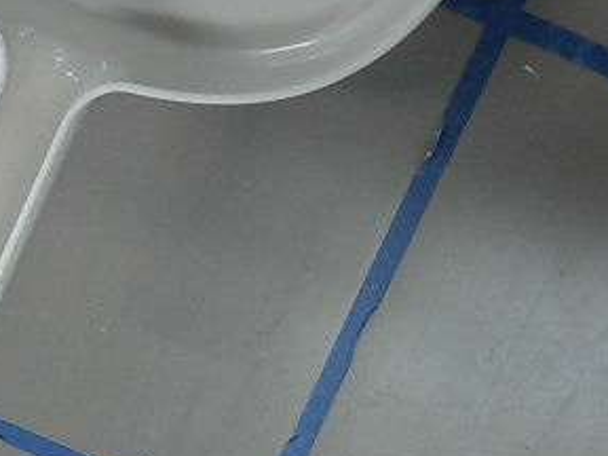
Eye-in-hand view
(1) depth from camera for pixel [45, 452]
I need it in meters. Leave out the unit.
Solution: 0.426
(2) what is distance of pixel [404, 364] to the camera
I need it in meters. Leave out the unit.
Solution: 0.408
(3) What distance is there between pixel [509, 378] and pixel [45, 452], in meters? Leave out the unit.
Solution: 0.202
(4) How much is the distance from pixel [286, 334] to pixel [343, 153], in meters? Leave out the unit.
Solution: 0.079
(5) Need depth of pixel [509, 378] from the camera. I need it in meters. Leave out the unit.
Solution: 0.406
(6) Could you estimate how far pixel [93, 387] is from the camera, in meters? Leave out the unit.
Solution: 0.418
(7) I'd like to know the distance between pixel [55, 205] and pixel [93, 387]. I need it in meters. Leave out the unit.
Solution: 0.081
